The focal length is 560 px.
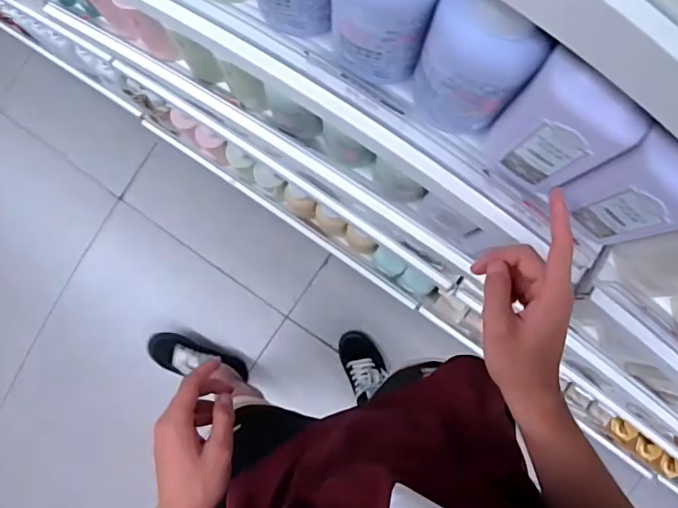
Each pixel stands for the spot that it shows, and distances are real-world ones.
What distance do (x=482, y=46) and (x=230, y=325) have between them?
1.238 meters

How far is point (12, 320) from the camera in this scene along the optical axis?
4.636ft

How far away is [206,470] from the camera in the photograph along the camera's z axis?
1.408 feet

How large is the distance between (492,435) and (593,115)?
0.310 m

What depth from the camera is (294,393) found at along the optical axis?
1.430 meters

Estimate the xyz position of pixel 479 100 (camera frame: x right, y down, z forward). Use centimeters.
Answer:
(10.0, -11.0, 38.0)

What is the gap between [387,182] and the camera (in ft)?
2.386

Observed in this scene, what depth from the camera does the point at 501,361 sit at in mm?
395

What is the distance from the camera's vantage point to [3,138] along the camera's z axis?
1.464 metres

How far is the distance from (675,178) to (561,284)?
0.119m

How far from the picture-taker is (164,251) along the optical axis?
1487 mm

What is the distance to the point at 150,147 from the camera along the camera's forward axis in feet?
5.001

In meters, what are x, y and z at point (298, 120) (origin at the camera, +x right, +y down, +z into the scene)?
(-0.051, -0.173, 0.707)

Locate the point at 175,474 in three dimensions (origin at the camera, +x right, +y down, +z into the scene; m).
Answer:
(-0.134, 0.180, 0.420)

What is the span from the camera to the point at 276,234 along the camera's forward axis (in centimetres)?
150.1
